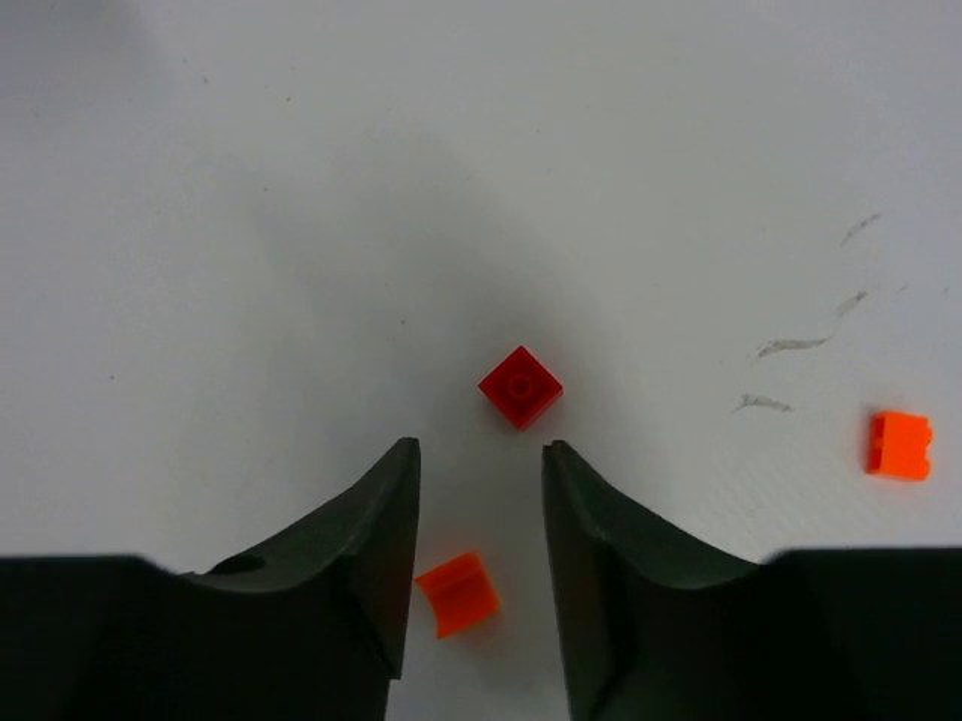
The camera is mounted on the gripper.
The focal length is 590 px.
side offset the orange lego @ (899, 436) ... right by 10 centimeters
